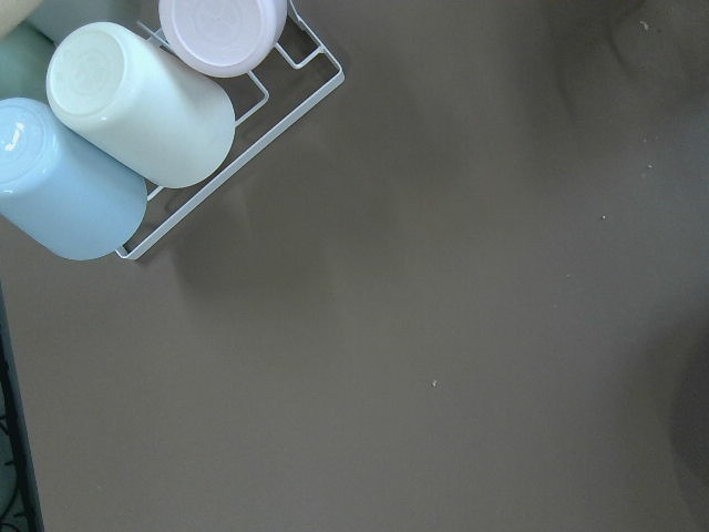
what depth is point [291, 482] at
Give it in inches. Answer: Roughly 15.4in.
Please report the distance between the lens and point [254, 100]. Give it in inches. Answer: The depth is 16.3in.
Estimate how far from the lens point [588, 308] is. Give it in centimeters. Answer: Somewhere near 37.2cm.
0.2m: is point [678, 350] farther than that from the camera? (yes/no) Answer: Yes
